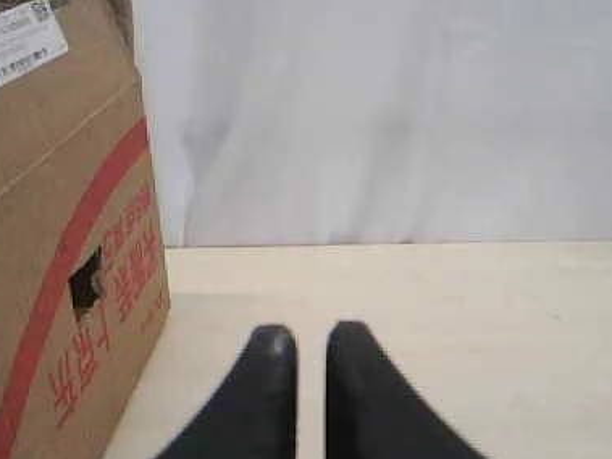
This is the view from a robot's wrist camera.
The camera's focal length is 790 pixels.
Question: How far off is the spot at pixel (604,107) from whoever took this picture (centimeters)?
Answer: Maybe 65.9 centimeters.

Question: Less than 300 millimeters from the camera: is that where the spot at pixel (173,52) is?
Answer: No

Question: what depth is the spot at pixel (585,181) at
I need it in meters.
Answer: The spot at pixel (585,181) sits about 0.685 meters away.

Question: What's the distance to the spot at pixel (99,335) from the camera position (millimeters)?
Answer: It's about 448 millimeters away.

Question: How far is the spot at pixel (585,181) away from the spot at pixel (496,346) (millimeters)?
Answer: Roughly 214 millimeters in a straight line.

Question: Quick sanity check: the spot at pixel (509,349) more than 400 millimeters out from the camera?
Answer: Yes

